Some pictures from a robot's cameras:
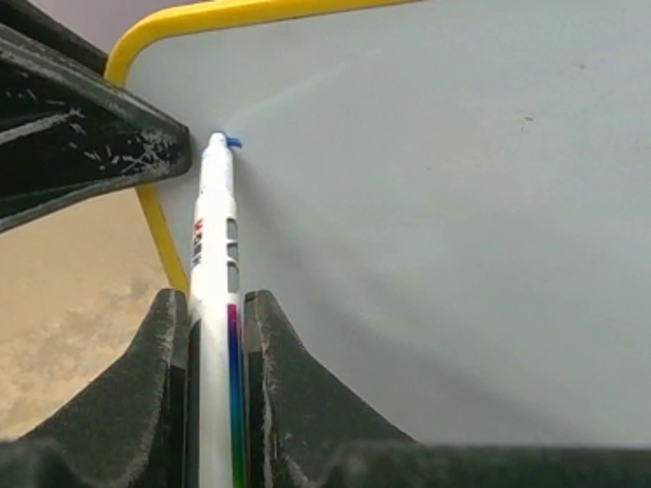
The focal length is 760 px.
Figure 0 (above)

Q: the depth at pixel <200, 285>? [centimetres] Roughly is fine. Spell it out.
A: Fourteen centimetres
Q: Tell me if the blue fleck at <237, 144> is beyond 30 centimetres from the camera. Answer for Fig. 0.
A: No
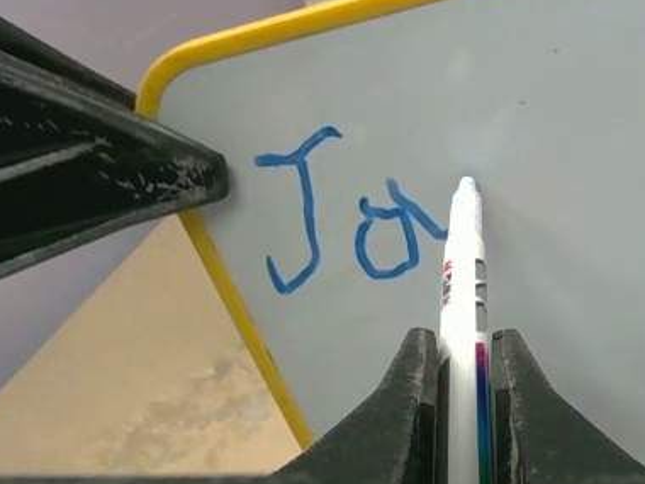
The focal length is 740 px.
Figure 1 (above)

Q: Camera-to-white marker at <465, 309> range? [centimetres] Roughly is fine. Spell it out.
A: Fourteen centimetres
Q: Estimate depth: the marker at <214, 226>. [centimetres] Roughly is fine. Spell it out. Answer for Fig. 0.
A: Sixteen centimetres
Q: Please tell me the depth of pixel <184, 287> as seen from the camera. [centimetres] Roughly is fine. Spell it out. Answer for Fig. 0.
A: Twenty-two centimetres
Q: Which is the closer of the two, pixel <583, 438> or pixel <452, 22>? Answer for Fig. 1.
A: Pixel <583, 438>
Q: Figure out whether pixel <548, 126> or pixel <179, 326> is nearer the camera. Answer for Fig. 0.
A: Pixel <179, 326>
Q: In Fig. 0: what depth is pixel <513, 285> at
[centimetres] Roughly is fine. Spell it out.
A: Twenty centimetres
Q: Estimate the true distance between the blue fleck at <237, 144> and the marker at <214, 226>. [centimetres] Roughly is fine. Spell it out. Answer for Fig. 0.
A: Four centimetres
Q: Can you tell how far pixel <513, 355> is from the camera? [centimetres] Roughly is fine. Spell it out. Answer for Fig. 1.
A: Twelve centimetres
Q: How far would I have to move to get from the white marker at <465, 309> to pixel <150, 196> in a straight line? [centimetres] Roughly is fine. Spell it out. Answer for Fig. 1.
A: Ten centimetres
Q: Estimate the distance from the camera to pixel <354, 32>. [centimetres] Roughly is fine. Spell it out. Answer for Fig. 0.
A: Seventeen centimetres
